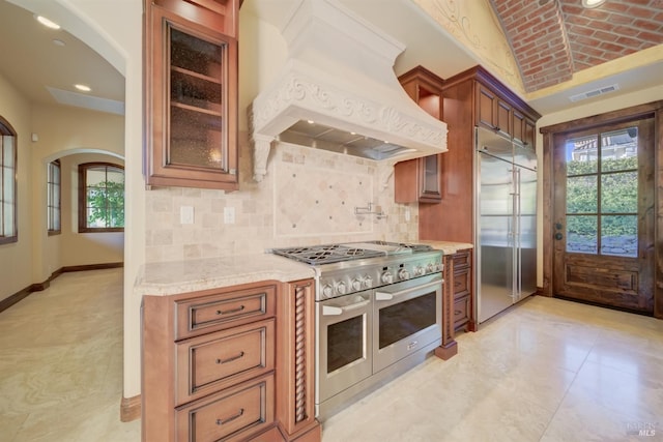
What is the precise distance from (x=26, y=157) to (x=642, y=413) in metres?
6.94

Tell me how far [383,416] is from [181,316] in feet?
4.33

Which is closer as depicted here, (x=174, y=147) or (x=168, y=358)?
(x=168, y=358)

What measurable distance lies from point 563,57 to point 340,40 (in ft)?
9.11

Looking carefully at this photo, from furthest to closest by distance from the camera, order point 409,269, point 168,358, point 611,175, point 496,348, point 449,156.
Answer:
point 611,175 → point 449,156 → point 496,348 → point 409,269 → point 168,358

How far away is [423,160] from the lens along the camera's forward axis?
2.68m

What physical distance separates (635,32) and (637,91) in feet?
3.30

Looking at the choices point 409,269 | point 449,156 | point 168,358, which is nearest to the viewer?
point 168,358

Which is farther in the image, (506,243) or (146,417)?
(506,243)

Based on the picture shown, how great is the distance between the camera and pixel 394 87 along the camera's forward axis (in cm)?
205

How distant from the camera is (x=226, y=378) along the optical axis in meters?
1.21

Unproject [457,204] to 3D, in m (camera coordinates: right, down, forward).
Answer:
(1.35, -0.18, 2.80)

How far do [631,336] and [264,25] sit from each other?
444 centimetres

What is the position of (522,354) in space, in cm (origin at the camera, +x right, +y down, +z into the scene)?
(166, 116, 226)

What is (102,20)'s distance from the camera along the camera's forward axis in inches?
58.0

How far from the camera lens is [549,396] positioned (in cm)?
173

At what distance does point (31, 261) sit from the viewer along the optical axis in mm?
3969

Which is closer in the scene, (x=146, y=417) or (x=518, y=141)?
(x=146, y=417)

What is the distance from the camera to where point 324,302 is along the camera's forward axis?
55.6 inches

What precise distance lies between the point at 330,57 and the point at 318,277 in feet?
4.80

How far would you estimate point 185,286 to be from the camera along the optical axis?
109 cm

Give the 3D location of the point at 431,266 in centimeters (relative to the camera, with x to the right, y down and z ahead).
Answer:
(79, 36, 207)

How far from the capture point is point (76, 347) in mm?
2361
